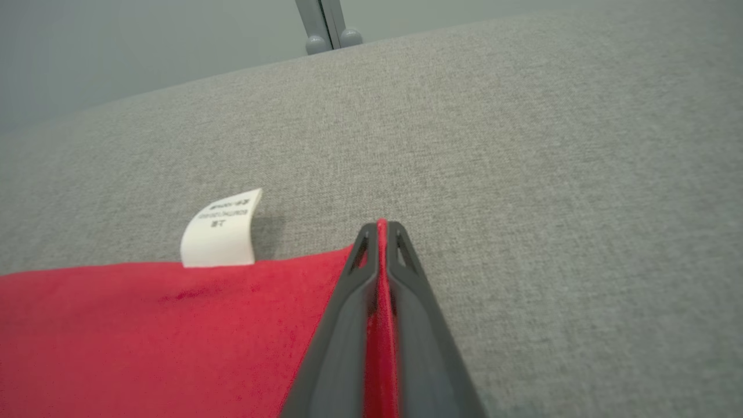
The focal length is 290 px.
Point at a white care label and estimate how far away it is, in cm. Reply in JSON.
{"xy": [215, 241], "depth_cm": 11.0}
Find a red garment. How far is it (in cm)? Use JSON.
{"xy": [145, 338], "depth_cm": 10.1}
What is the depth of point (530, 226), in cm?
10.7
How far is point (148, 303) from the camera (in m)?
0.109
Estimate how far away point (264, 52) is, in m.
0.556
